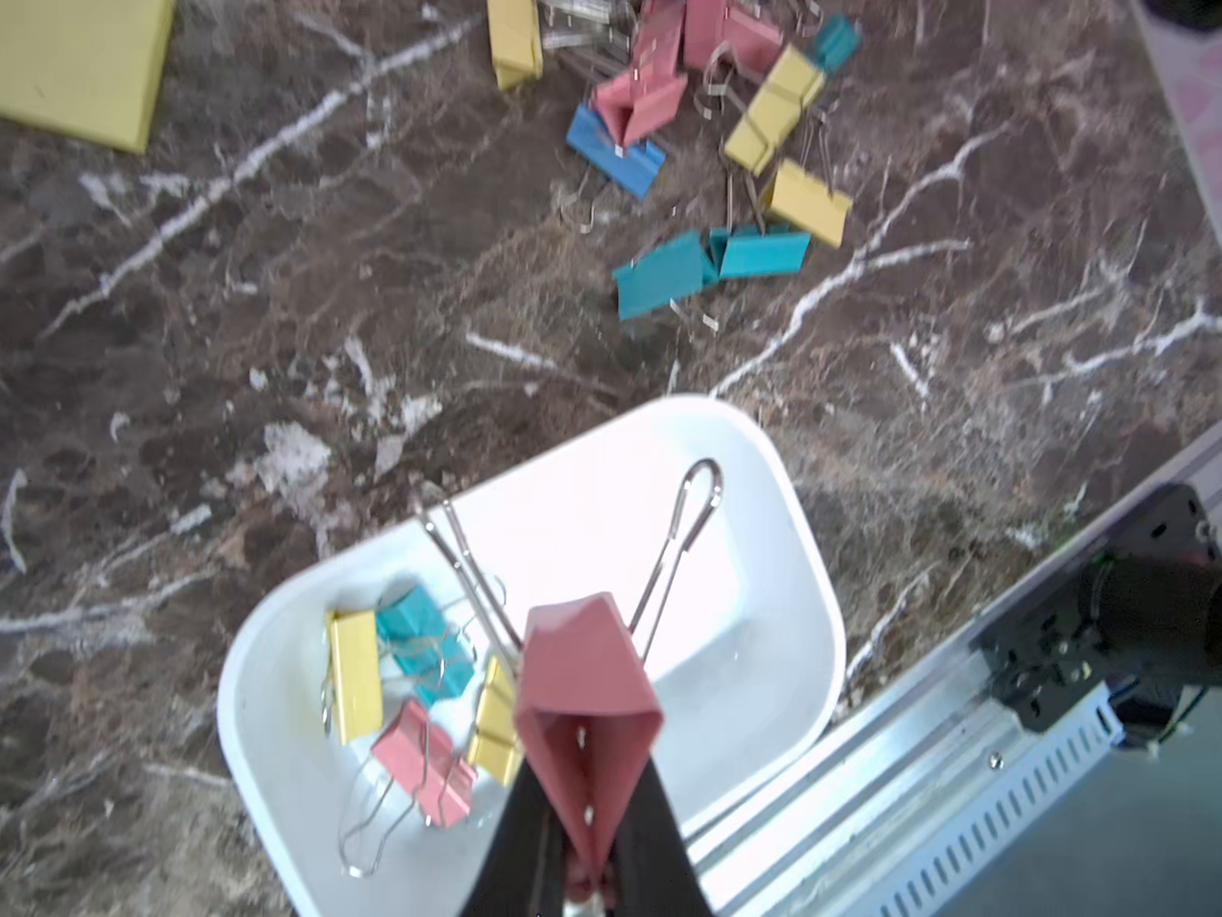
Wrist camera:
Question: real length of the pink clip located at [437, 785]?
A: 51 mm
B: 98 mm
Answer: A: 51 mm

